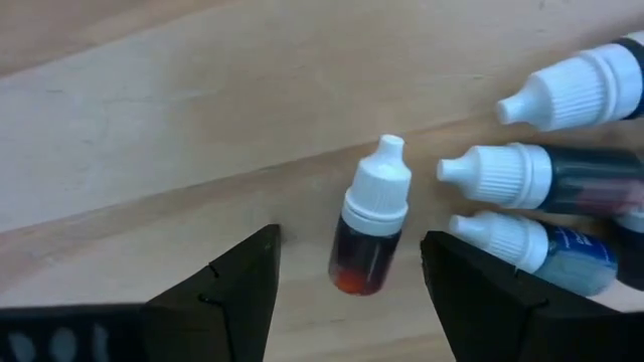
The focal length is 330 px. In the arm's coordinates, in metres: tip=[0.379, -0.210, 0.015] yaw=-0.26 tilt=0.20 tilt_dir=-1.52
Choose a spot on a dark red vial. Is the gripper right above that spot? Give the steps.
Dark red vial: at (363, 251)
Going straight down, the gripper lands at: (355, 240)
Error right in the image ≈ 0.000 m
Error up in the image ≈ 0.007 m (measured in the arm's xy plane; from this camera angle, the point appears below the landing spot)
Image right, in the arm's axes = (cos(yaw), sin(yaw)) = (cos(-0.26), sin(-0.26)) = (0.966, -0.257)
Image up, in the arm's axes = (-sin(yaw), cos(yaw)) = (0.257, 0.966)
Move = error right × image right + error up × image up = 0.000 × (0.966, -0.257) + 0.007 × (0.257, 0.966) = (0.002, 0.007) m
Target = tip + move = (0.379, -0.210) + (0.002, 0.007) = (0.381, -0.203) m
Length of the move = √(0.002² + 0.007²) = 0.007 m
Lined up (within 0.02 m)? 0.007 < 0.02, so yes
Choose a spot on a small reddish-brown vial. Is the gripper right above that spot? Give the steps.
Small reddish-brown vial: at (374, 207)
Going straight down, the gripper lands at: (355, 240)
Error right in the image ≈ 0.002 m
Error up in the image ≈ 0.022 m
Image right, in the arm's axes = (cos(yaw), sin(yaw)) = (cos(-0.26), sin(-0.26)) = (0.966, -0.257)
Image up, in the arm's axes = (-sin(yaw), cos(yaw)) = (0.257, 0.966)
Move = error right × image right + error up × image up = 0.002 × (0.966, -0.257) + 0.022 × (0.257, 0.966) = (0.008, 0.021) m
Target = tip + move = (0.379, -0.210) + (0.008, 0.021) = (0.387, -0.189) m
Length of the move = √(0.008² + 0.021²) = 0.022 m
Lined up (within 0.02 m)? 0.022 ≥ 0.02, so no
